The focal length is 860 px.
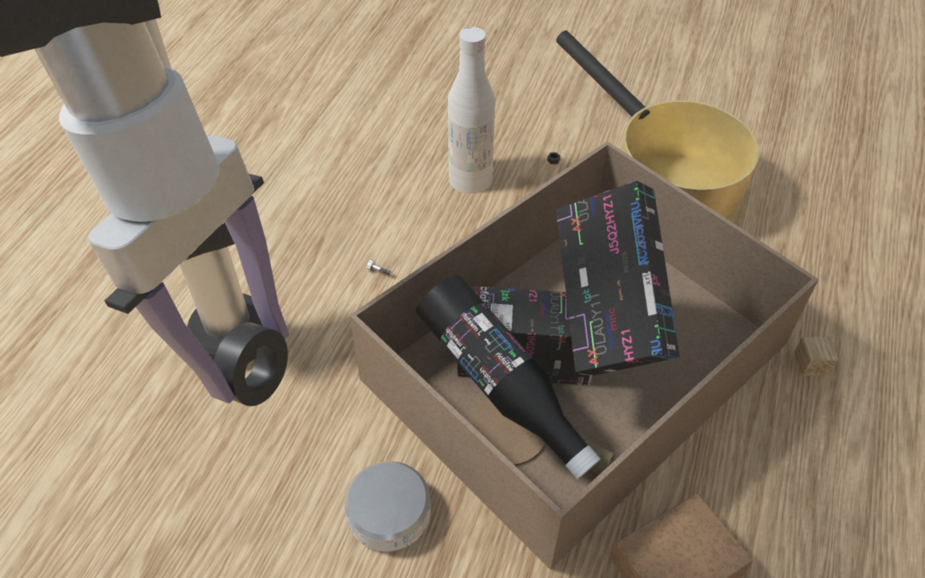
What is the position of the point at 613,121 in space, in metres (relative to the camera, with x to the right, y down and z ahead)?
(0.223, -0.246, 1.266)

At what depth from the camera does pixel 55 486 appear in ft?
2.940

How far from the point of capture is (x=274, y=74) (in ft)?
4.380

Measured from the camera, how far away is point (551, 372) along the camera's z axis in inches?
37.69

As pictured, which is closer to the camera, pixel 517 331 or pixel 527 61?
pixel 517 331

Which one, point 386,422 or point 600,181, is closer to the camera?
point 386,422

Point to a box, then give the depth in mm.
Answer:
[616, 281], 856 mm

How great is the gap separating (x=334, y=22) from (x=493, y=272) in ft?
2.031

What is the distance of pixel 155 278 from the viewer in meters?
0.479

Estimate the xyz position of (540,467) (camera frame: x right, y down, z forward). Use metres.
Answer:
(0.082, 0.188, 0.908)

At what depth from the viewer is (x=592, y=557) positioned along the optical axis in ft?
2.787

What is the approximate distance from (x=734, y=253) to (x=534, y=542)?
0.406 m

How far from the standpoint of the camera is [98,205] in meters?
1.155

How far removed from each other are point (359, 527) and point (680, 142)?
69.5cm

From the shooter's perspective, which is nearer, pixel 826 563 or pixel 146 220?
pixel 146 220

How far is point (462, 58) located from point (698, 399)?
0.483 meters

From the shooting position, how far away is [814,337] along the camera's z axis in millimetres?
979

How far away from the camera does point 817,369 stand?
97.4 cm
